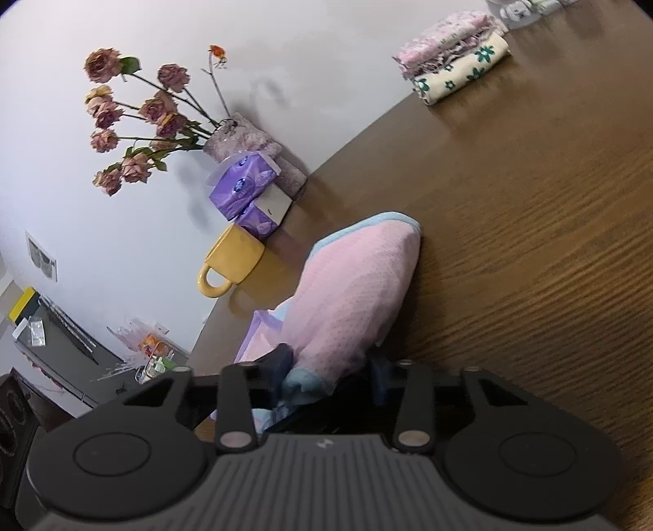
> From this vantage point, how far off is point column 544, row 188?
14.2 cm
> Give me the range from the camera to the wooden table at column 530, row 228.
13.7 cm
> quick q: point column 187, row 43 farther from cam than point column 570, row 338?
yes
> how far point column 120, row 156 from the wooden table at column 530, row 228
111.4 cm
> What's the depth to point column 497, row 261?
14.5 cm
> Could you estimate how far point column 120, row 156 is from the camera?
80.4 cm
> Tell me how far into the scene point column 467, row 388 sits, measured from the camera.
7.6 cm
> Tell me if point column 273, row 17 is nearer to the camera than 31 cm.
no
